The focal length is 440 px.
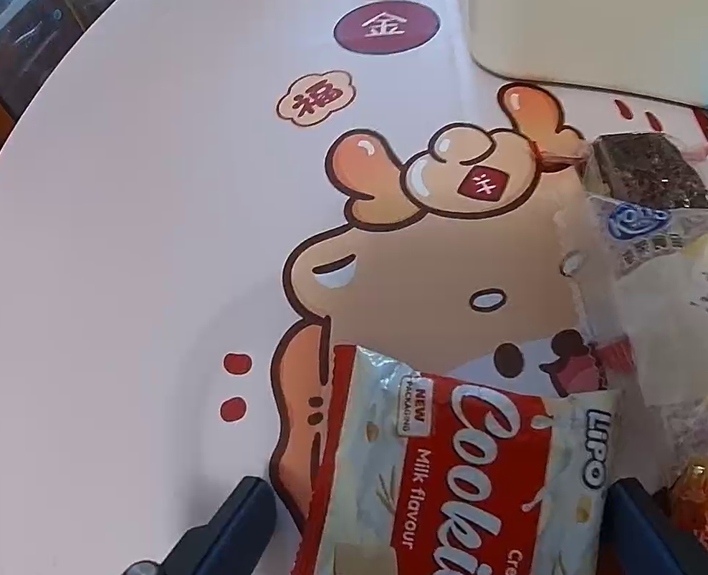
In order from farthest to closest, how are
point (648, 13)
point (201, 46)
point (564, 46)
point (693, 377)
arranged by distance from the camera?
point (201, 46), point (564, 46), point (648, 13), point (693, 377)

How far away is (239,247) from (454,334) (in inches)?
3.19

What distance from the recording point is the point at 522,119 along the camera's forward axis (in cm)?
16.1

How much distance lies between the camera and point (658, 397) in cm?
8.4

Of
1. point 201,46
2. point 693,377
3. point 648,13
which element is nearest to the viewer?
point 693,377

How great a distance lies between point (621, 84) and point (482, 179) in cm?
8.9

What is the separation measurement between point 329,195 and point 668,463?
143 millimetres

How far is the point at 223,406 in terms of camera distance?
5.08 inches

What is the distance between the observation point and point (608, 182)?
0.125m

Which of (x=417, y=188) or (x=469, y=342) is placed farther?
(x=417, y=188)

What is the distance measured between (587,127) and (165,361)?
18.2 centimetres

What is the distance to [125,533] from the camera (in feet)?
0.383

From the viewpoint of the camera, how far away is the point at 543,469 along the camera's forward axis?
0.089 metres

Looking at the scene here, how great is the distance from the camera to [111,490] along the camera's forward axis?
124 millimetres

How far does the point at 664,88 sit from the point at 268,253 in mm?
184

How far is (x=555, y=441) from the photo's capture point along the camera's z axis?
0.091 m

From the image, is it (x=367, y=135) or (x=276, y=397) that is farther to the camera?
(x=367, y=135)

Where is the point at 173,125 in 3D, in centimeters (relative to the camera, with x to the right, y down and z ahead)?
(-9.2, -8.3, 19.9)

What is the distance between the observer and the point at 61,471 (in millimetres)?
131

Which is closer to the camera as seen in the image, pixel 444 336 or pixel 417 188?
pixel 444 336

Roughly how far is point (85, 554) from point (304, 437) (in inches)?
3.90

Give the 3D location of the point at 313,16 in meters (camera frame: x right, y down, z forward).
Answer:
(-0.031, -0.161, 0.226)

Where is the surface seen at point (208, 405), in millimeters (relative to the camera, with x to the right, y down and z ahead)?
(-47, 35, 130)
